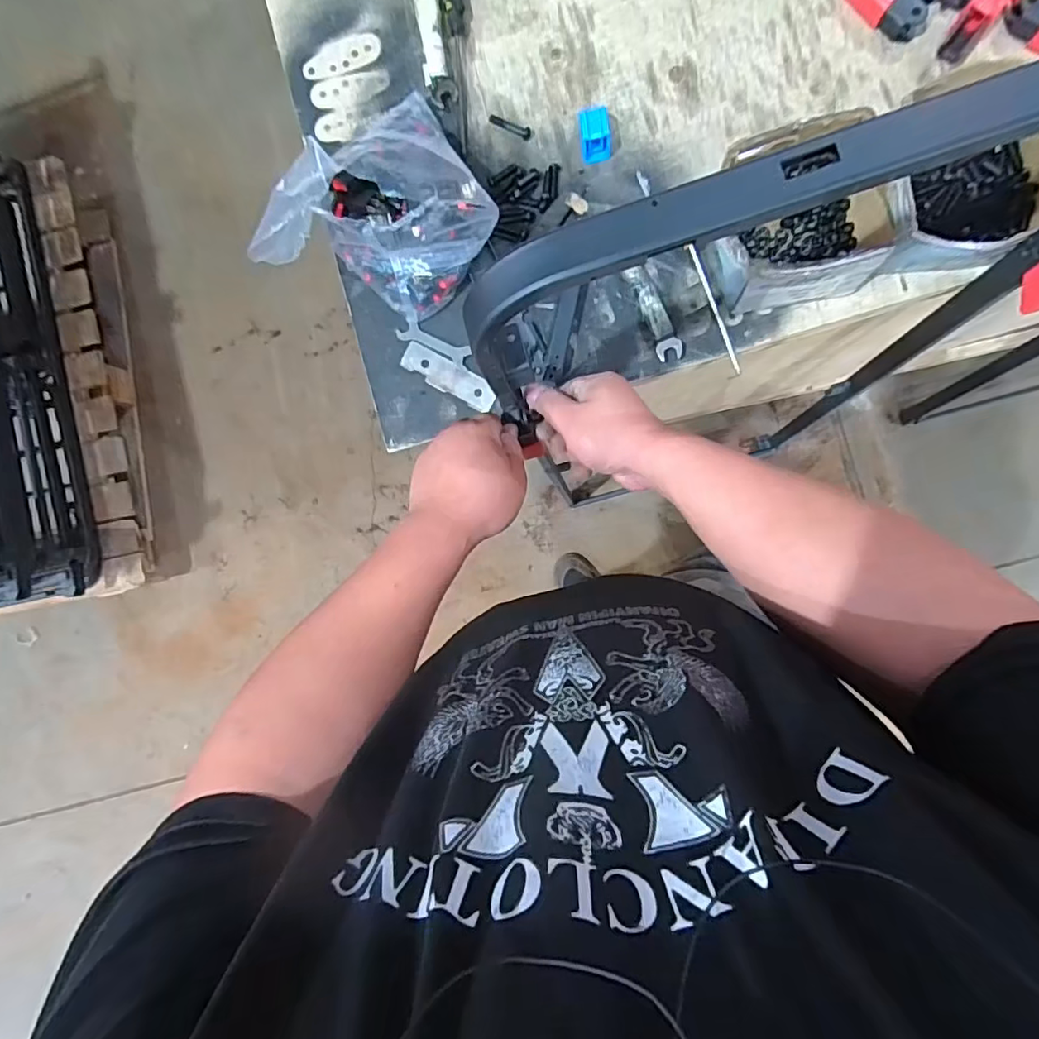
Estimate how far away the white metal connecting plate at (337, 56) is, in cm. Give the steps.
Opposite edges: (302, 69), (381, 43)
Real size ≈ 9.7 cm
Size in the image = √((381 - 302)² + (69 - 43)²) = 83 px
Focal length ≈ 550 px
Distance from the camera = focal length · real size / size in the image = 550 · 9.7 / 83 = 64.3 cm
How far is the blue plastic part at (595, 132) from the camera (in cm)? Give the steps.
Opposite edges: (591, 107), (598, 164)
Real size ≈ 6.2 cm
Size in the image = √((598 - 591)² + (164 - 107)²) = 57 px
Distance from the camera = focal length · real size / size in the image = 550 · 6.2 / 57 = 59.8 cm
